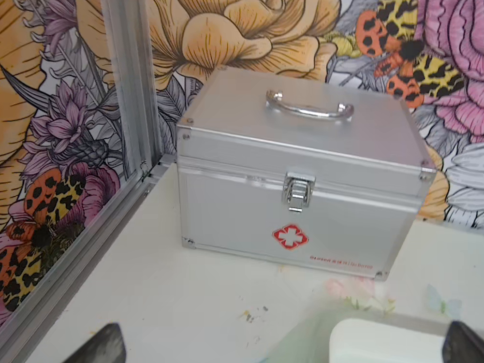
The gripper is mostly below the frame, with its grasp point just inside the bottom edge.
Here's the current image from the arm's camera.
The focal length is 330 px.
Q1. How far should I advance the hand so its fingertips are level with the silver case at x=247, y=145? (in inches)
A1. approx. 8.6 in

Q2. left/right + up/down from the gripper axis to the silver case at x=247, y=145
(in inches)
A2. 1.5 in left and 1.6 in down

